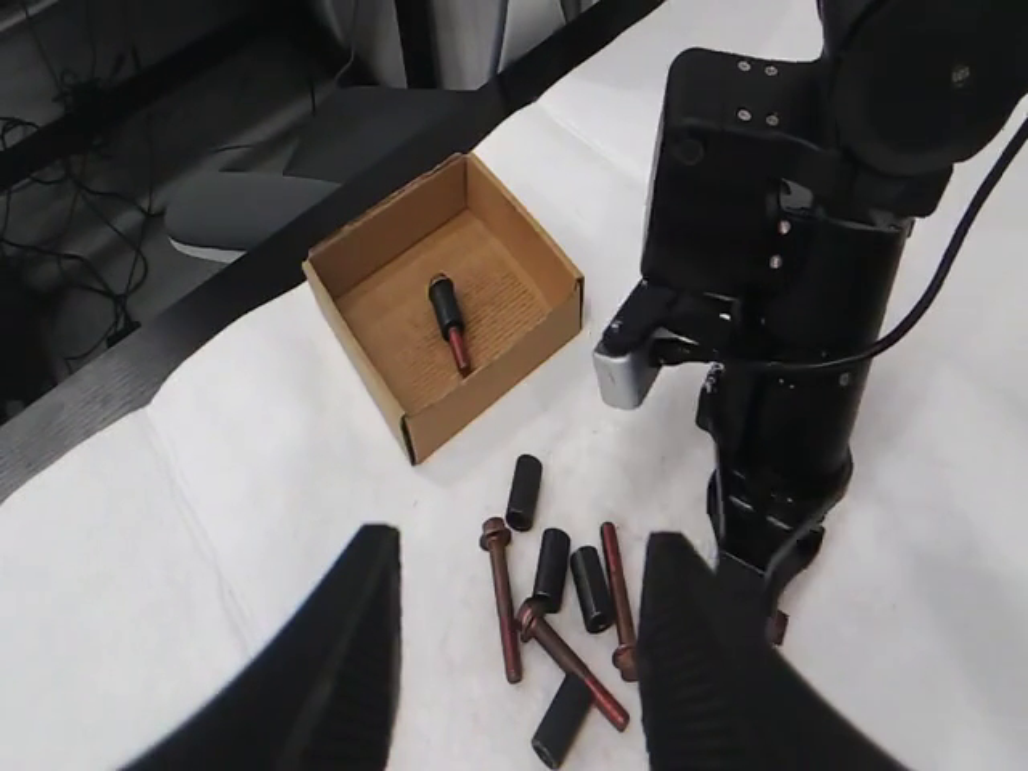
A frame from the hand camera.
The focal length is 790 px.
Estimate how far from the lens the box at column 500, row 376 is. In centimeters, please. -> 46.1 centimetres
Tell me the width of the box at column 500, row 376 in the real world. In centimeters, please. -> 14.6 centimetres
